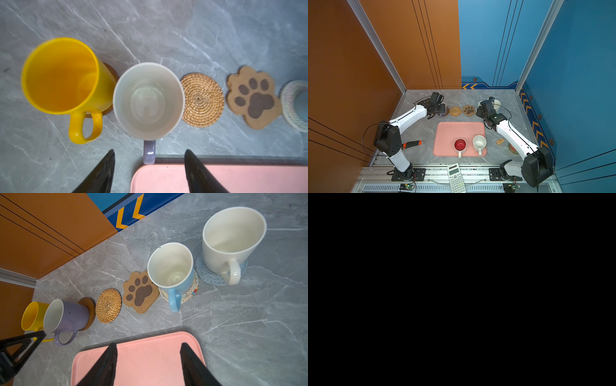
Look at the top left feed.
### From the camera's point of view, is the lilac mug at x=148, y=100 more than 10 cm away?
Yes.

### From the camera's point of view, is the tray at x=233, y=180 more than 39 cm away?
No.

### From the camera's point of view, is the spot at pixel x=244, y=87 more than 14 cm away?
Yes.

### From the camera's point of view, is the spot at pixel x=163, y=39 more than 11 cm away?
Yes.

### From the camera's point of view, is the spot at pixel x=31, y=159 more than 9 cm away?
Yes.

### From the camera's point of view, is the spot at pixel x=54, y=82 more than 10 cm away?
Yes.

